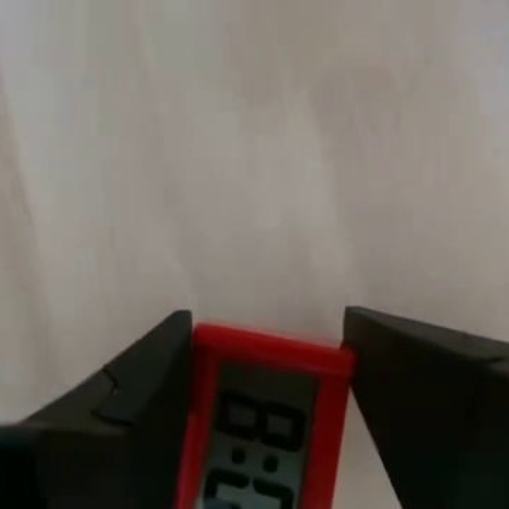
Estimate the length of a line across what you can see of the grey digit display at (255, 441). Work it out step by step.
Physical size ≈ 1.9 cm
Opposite edges: (211, 434), (307, 450)
Apparent size = √((307 − 211)² + (450 − 434)²) = 97 px
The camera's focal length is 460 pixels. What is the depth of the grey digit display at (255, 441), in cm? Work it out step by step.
Depth = focal length × physical size / apparent size = 460 × 1.9 / 97 = 9.0 cm
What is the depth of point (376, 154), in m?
0.138
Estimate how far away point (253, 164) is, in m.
0.140
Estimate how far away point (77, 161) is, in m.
0.145
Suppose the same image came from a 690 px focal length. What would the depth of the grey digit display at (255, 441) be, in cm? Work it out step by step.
Depth = focal length × physical size / apparent size = 690 × 1.9 / 97 = 13.5 cm
